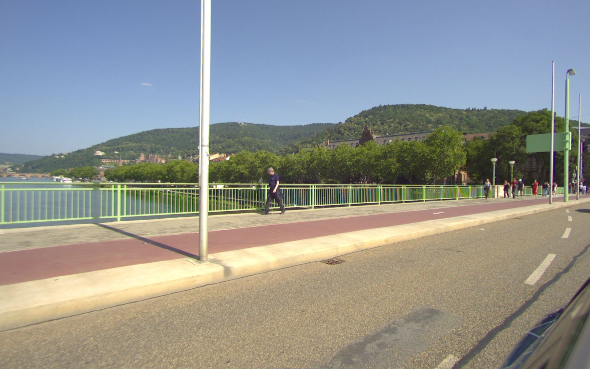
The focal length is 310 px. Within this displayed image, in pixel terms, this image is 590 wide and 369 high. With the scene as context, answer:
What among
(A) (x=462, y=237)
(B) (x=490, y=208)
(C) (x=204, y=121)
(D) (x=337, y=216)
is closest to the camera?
(C) (x=204, y=121)

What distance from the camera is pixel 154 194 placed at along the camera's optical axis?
8.90m

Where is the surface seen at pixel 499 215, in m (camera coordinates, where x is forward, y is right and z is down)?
(12.67, 8.65, 1.38)

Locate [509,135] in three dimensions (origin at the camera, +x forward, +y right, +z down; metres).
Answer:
(78.33, 56.09, -11.25)

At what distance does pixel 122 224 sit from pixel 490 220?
42.5ft

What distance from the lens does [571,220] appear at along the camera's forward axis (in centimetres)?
1273

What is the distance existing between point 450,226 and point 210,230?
7.34 m

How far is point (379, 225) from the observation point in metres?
8.89

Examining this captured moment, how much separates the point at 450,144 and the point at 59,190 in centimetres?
7668

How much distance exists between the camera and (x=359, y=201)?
15.3m

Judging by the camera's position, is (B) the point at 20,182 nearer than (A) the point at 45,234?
No

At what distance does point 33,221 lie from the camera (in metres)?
7.30

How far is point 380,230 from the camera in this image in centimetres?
808

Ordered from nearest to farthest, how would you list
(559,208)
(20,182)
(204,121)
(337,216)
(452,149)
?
(204,121), (20,182), (337,216), (559,208), (452,149)

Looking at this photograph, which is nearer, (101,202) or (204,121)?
(204,121)

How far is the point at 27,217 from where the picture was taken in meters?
7.24

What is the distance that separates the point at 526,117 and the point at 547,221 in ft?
273

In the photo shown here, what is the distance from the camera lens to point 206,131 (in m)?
5.03

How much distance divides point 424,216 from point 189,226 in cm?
848

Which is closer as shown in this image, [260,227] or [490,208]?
[260,227]

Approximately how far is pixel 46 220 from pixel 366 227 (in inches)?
323

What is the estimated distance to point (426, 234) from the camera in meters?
8.63

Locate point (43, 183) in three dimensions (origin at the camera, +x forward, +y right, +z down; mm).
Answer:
(7419, -6024, 58)
